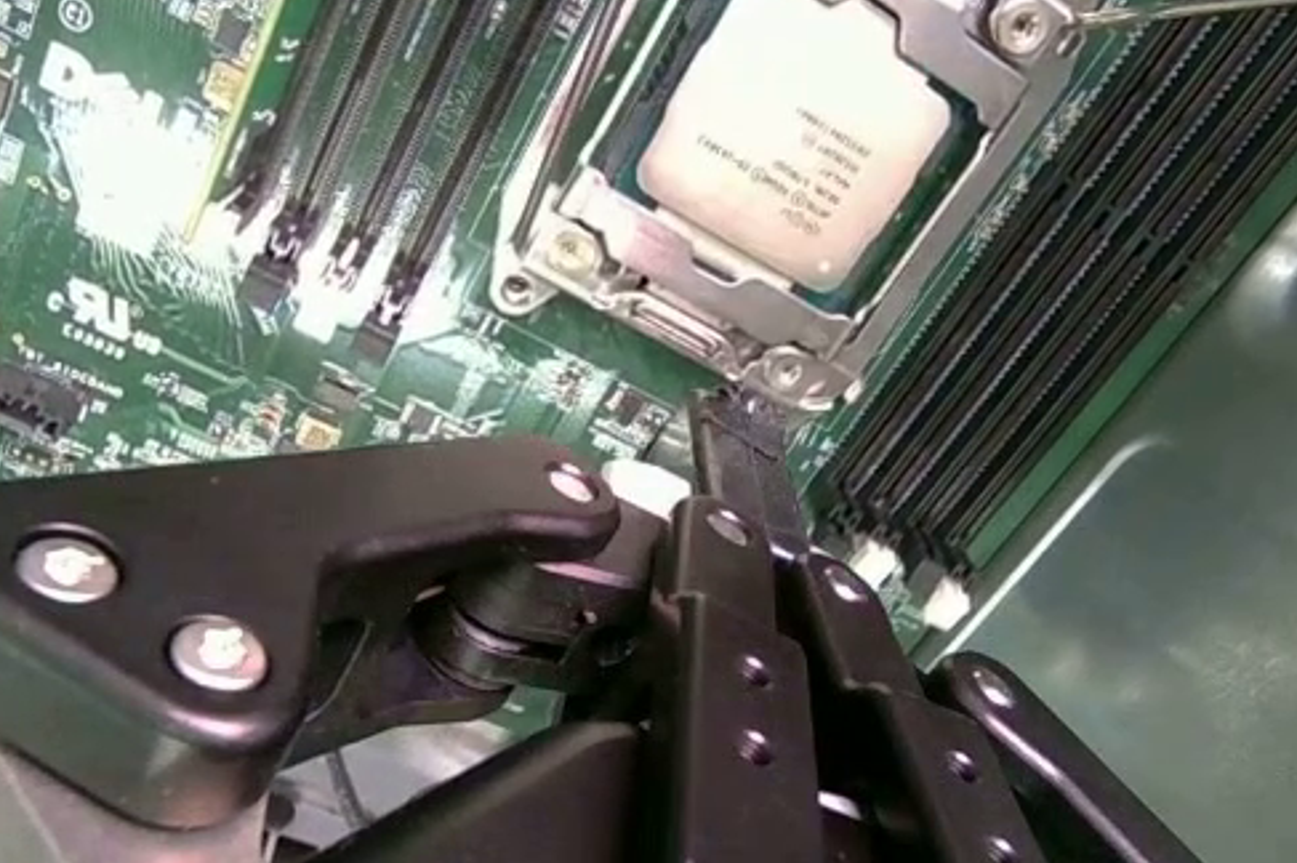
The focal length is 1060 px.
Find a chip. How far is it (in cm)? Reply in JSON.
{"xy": [800, 131], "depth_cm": 17.6}
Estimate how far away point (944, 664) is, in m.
0.125
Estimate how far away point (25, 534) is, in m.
0.072
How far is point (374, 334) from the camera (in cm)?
19.7
